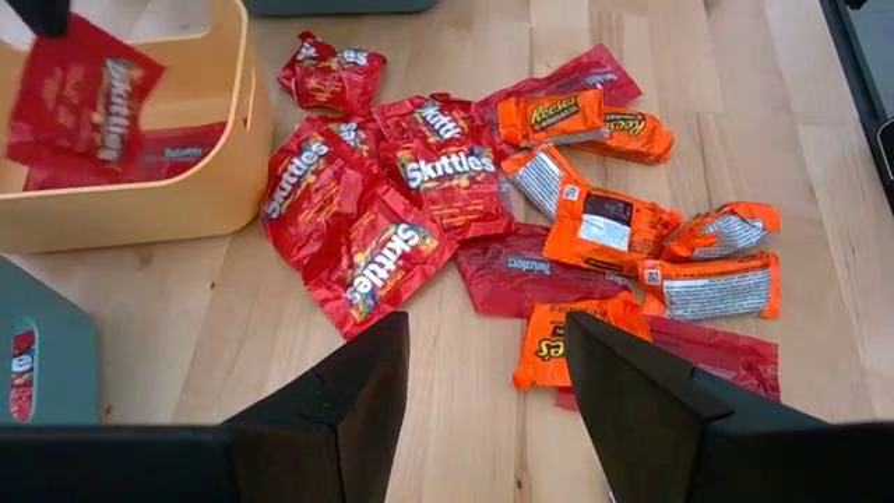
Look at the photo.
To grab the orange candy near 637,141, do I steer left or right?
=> right
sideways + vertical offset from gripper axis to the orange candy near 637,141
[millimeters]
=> right by 112 mm; up by 25 mm
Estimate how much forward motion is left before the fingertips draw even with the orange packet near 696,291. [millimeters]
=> approx. 131 mm
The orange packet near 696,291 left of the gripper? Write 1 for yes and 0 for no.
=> 0
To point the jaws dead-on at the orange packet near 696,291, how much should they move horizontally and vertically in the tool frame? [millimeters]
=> right by 125 mm; down by 48 mm
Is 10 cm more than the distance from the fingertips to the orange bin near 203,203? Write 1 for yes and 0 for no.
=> 0
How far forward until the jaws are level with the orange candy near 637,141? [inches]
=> approx. 8.2 in
